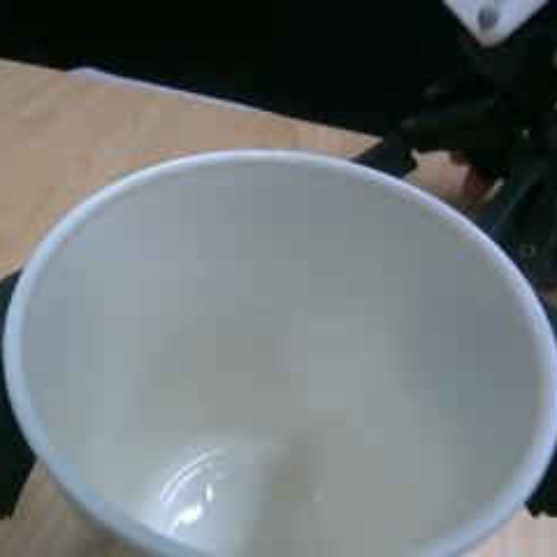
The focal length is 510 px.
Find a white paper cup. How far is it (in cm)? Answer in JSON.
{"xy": [284, 372], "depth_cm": 11.0}
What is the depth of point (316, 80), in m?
1.069
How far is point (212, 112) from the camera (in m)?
0.368
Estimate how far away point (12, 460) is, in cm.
7.5
